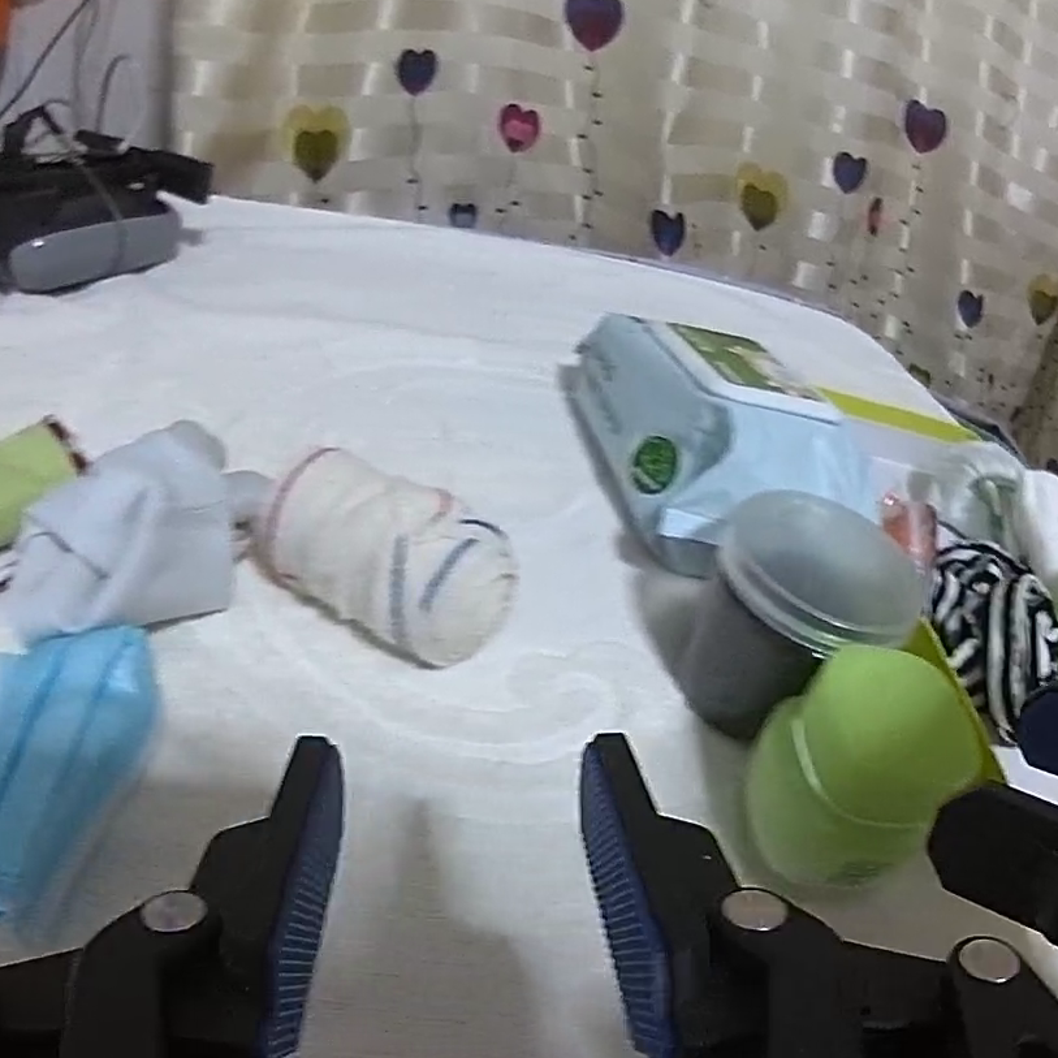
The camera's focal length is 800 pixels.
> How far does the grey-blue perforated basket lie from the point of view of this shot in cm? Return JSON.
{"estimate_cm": null}
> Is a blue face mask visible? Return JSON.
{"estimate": true}
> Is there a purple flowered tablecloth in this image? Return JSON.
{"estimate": false}
